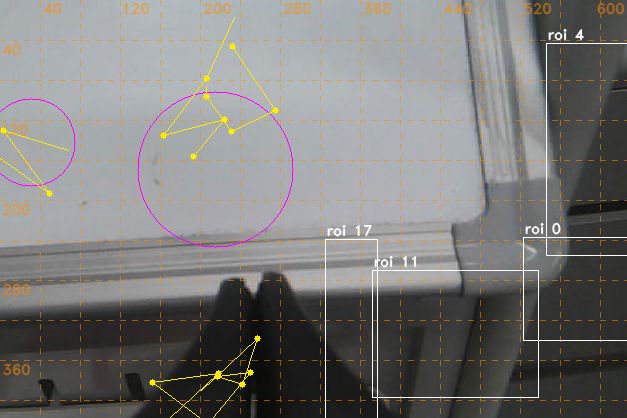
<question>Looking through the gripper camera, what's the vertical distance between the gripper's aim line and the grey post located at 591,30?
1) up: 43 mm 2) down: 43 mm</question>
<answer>1</answer>
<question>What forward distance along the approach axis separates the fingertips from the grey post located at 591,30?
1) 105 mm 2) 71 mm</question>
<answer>2</answer>
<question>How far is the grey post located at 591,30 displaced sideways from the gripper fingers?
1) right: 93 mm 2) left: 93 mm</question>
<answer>1</answer>
